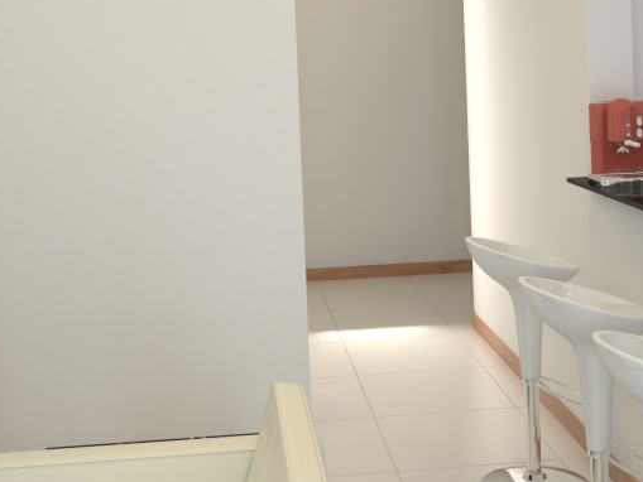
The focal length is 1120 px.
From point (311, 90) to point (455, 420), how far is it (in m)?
3.67

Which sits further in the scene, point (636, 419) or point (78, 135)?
point (78, 135)

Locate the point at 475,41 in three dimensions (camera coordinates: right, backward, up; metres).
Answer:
(0.91, -6.53, 1.18)

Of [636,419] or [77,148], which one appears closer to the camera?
[636,419]

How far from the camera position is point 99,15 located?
16.0 feet

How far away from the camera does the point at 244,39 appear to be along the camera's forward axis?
496 centimetres

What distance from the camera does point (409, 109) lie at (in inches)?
336

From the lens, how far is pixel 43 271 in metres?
5.06

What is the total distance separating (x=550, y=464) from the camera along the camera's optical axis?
15.9 feet

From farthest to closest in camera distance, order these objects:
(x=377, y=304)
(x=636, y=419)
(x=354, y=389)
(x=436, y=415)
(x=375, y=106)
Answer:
(x=375, y=106), (x=377, y=304), (x=354, y=389), (x=436, y=415), (x=636, y=419)

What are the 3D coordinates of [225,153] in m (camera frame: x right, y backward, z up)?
(-0.43, -5.04, 0.40)

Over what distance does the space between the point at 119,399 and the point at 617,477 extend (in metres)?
2.18

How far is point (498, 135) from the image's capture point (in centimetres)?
616

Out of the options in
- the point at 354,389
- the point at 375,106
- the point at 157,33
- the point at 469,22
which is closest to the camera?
the point at 157,33

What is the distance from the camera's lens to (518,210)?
19.2ft

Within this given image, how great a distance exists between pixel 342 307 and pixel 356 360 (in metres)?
1.31

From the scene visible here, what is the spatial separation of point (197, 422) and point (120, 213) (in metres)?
1.01

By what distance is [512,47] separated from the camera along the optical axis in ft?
18.8

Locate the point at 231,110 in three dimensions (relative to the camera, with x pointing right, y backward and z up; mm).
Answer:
(-404, -5012, 587)

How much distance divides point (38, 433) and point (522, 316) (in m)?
2.25

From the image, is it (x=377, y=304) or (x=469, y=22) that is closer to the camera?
(x=469, y=22)

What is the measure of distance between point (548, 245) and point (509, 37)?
116 centimetres

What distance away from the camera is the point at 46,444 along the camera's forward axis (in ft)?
17.0
